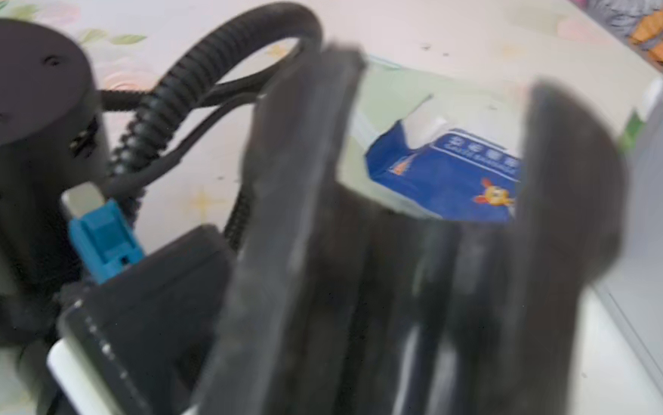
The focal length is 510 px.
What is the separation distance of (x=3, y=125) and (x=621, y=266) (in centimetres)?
27.8

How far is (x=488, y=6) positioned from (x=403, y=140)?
281mm

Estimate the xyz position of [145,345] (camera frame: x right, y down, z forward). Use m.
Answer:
(-0.032, 0.022, 0.088)

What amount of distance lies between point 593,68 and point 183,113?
1.488 feet

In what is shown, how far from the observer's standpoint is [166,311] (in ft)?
0.30

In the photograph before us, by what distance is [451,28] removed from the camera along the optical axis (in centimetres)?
50.8

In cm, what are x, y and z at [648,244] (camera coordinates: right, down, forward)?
(15.7, 1.7, 24.5)

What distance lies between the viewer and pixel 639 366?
0.877 feet

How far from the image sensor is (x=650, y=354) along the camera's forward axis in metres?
0.25

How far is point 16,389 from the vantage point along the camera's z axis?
0.25 metres

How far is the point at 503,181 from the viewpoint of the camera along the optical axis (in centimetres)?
30.9

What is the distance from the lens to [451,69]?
458mm

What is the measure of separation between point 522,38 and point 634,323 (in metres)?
0.32

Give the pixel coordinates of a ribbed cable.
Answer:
(174, 86)

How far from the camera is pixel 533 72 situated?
459mm
